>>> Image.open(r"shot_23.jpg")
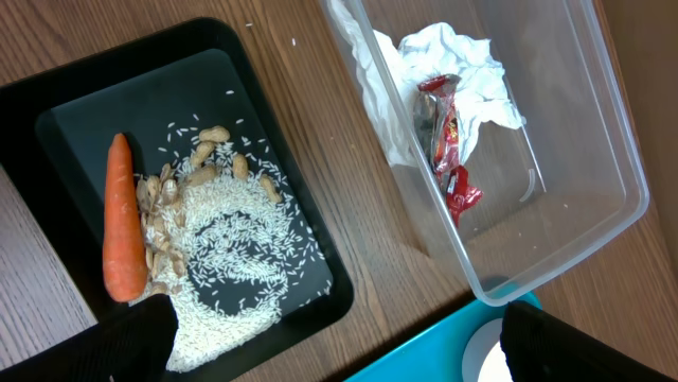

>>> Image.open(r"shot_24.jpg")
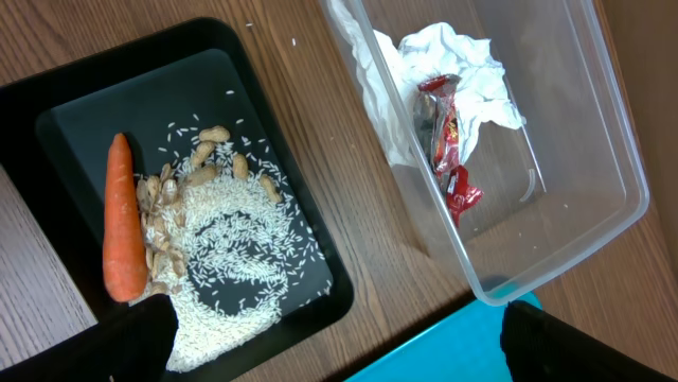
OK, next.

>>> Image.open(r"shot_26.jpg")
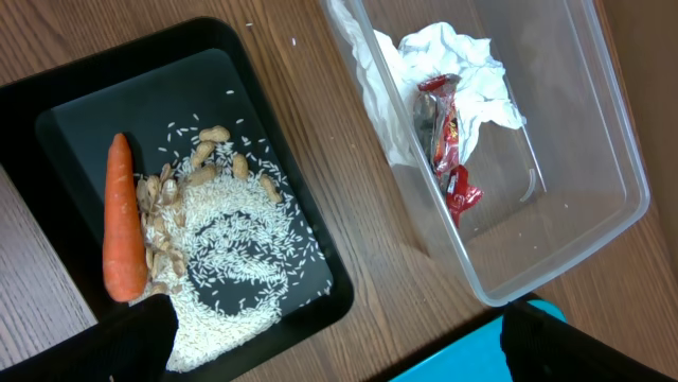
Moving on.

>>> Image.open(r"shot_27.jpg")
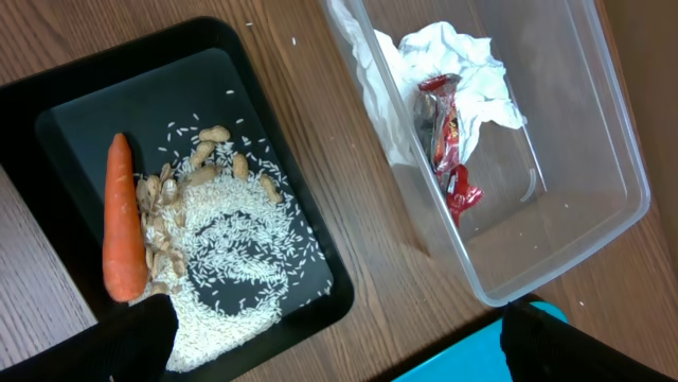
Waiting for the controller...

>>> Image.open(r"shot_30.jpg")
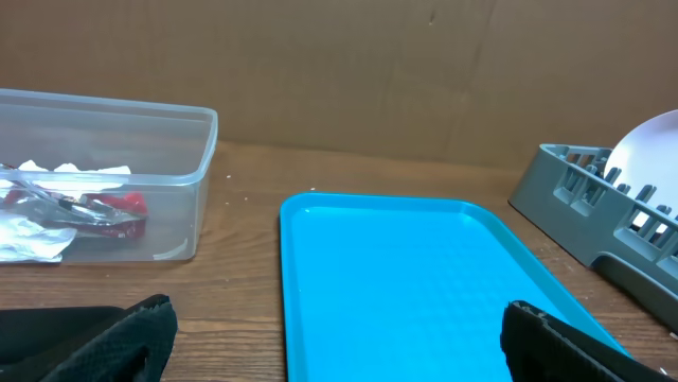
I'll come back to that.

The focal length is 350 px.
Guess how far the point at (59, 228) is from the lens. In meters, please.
0.290
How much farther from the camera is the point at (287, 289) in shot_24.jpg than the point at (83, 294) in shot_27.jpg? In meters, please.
0.065
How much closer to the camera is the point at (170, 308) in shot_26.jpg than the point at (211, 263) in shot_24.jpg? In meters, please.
0.214
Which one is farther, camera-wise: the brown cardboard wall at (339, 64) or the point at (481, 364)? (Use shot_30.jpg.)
brown cardboard wall at (339, 64)
